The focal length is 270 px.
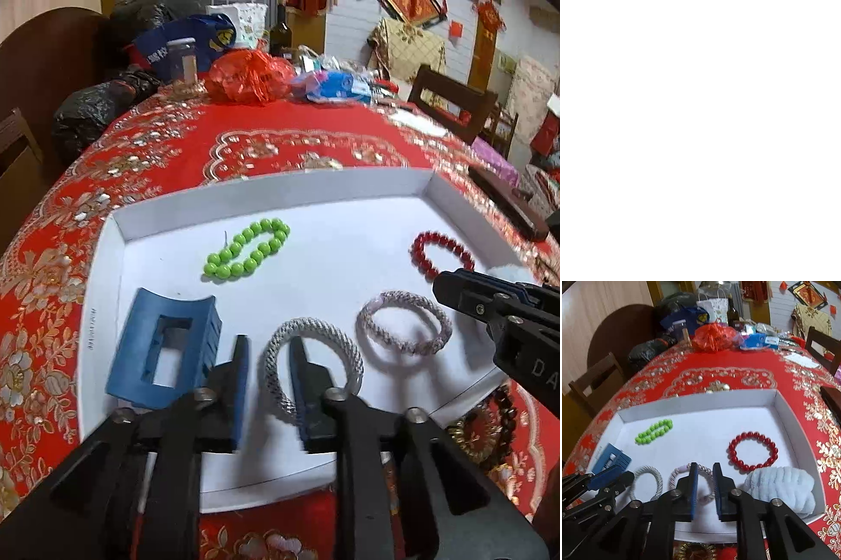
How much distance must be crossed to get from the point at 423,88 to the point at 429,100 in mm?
2189

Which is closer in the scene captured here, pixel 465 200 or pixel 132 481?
pixel 132 481

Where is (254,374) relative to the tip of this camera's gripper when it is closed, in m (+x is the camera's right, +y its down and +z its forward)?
(-0.007, 0.017, 0.011)

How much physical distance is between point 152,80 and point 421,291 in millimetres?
1177

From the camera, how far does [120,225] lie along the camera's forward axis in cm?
19.1

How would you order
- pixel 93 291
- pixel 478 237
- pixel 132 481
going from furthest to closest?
pixel 478 237 → pixel 93 291 → pixel 132 481

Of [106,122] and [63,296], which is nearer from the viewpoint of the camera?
[63,296]

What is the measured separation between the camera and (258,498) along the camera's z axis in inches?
3.15

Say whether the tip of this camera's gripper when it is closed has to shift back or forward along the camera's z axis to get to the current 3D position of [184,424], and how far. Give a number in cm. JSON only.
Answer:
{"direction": "back", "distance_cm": 6.4}

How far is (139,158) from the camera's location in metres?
0.315

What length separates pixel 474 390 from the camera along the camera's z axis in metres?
0.129

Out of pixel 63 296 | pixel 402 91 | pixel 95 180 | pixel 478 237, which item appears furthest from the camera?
pixel 402 91

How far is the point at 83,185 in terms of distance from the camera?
0.279m

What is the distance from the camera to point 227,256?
0.607 ft

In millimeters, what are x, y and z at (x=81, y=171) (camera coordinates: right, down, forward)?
(-312, -175, 309)

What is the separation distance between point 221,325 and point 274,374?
44mm

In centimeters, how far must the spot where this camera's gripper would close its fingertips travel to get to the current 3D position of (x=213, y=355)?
3.0

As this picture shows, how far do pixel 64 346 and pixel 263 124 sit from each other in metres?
0.418

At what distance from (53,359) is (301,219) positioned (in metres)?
0.232

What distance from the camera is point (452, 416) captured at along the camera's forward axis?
104 mm

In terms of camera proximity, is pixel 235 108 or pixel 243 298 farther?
pixel 235 108

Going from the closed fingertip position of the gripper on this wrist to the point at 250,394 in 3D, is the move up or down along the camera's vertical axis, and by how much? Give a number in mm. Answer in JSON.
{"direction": "down", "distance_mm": 26}

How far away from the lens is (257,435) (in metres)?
0.120

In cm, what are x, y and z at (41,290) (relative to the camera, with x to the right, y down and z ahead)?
(-21.8, 0.9, 17.0)

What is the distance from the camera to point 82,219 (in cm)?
23.1

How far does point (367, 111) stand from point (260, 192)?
479 mm

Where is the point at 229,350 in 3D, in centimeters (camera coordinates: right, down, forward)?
(-3.0, 4.1, 15.0)
